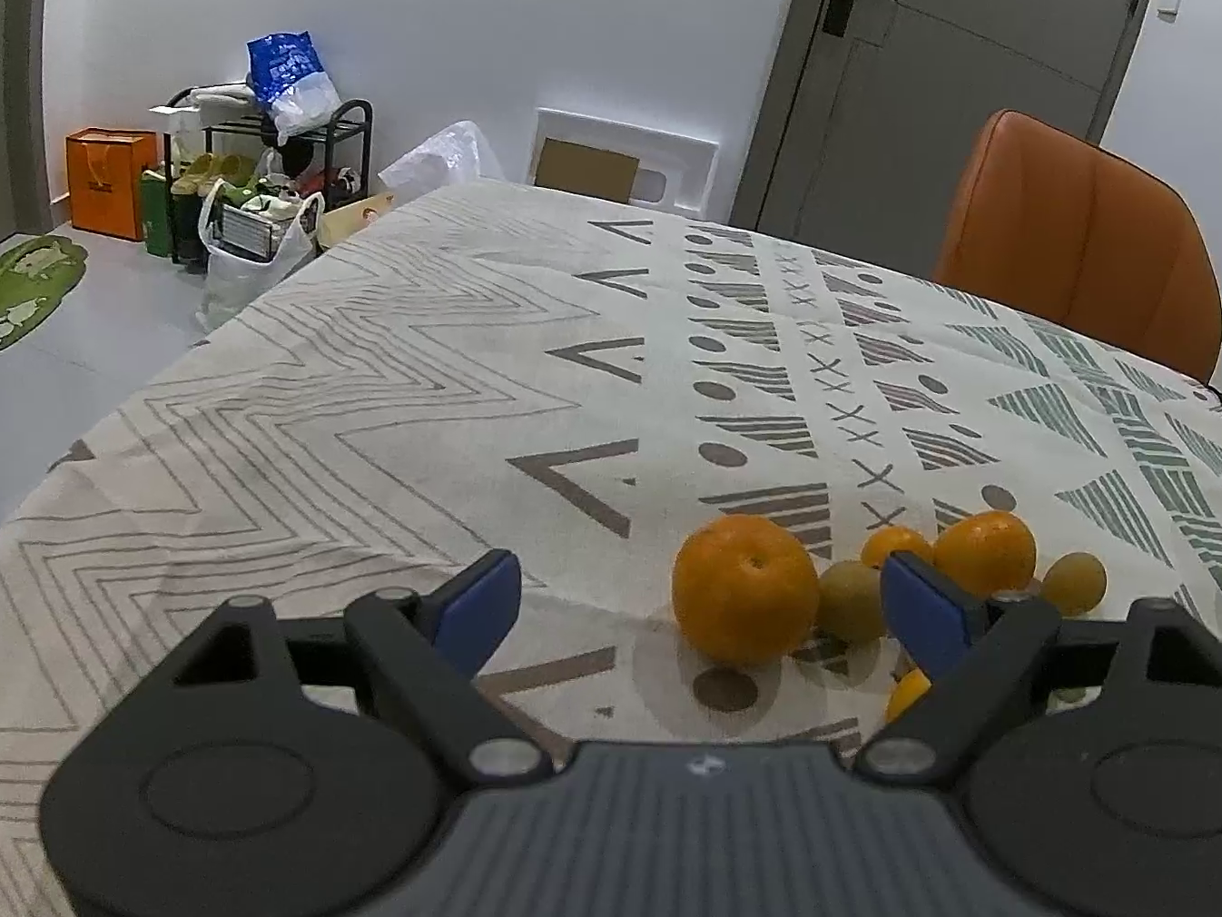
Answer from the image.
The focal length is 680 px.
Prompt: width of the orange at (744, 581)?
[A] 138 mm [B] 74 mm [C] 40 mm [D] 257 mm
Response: [C] 40 mm

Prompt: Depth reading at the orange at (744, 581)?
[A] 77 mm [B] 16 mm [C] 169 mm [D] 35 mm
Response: [C] 169 mm

